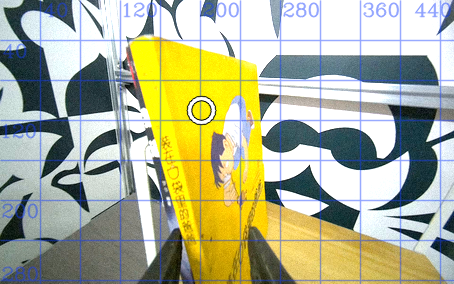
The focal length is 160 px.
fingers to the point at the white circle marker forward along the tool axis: 0.8 inches
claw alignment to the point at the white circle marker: 0.4 inches left, 2.5 inches up
